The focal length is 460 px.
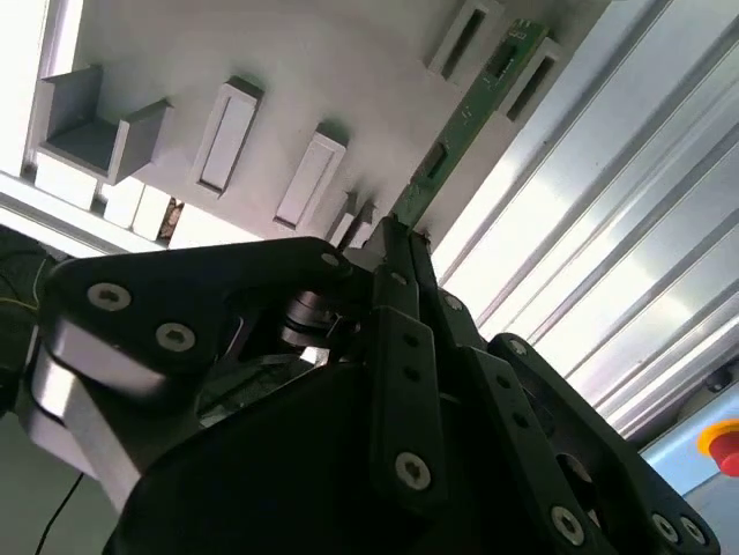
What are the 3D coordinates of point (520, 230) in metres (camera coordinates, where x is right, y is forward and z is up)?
(0.088, 0.265, 0.025)

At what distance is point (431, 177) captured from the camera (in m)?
0.166

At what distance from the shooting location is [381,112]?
226 mm

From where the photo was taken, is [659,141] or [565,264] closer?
[659,141]

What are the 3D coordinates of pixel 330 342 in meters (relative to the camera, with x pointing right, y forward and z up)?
(-0.009, 0.114, -0.017)

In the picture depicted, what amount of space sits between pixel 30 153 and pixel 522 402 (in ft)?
0.944

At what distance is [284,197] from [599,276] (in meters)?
0.195

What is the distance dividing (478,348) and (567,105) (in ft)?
0.559

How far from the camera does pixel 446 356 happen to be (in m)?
0.110

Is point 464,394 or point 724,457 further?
point 724,457

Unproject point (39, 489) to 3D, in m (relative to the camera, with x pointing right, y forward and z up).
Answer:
(-0.983, 1.355, -0.646)

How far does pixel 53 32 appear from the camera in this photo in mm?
220

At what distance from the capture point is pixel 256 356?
0.105m

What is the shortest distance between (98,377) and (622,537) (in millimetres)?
95

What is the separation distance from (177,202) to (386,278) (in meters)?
0.191

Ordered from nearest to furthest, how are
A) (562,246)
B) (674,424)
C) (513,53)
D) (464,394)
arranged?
1. (464,394)
2. (513,53)
3. (562,246)
4. (674,424)

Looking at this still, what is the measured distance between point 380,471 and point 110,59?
0.238 metres

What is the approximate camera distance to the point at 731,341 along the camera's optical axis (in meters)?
0.301

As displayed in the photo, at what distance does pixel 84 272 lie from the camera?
7.7 cm

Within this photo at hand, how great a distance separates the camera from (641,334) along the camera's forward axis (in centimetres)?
30.1

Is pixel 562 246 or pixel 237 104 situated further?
pixel 562 246

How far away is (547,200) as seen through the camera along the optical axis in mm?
255

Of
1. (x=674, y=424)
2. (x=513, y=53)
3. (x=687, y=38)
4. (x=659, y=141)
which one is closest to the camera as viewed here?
(x=513, y=53)
